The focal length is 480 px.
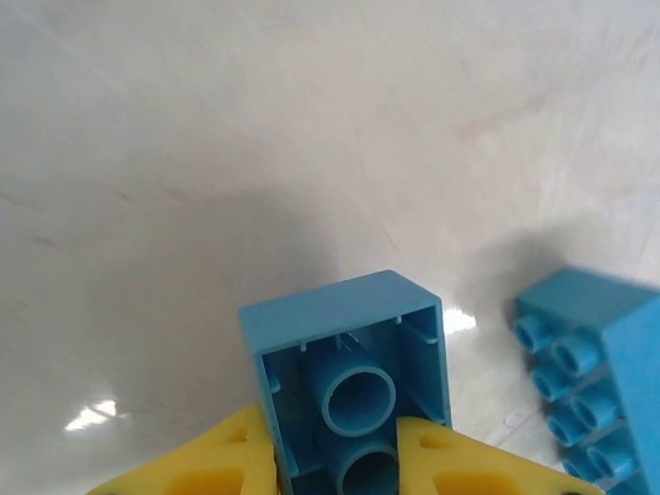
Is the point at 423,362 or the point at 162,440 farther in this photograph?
the point at 162,440

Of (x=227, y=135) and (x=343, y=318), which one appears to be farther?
(x=227, y=135)

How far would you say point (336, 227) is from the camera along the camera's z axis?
117 millimetres

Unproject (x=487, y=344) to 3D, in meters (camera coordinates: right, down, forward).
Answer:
(0.043, 0.027, 0.131)

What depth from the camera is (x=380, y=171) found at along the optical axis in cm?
11.7

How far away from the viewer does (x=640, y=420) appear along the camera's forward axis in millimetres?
108

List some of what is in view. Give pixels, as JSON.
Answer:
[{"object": "blue brick", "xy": [349, 334]}]

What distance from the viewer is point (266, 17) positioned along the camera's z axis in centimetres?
10.6

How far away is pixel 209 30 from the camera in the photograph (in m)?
0.104

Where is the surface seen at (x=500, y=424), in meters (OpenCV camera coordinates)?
(0.049, 0.051, 0.136)

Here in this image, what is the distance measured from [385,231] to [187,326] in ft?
0.171

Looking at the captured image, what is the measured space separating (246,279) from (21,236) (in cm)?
4.7

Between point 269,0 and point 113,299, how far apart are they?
2.90 inches

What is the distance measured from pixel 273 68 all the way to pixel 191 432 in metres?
0.087

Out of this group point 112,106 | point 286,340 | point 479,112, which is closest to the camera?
point 286,340

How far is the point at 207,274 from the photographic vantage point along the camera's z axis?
0.111 metres

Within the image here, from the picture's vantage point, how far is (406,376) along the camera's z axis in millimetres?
91

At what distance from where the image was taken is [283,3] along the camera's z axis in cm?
10.7
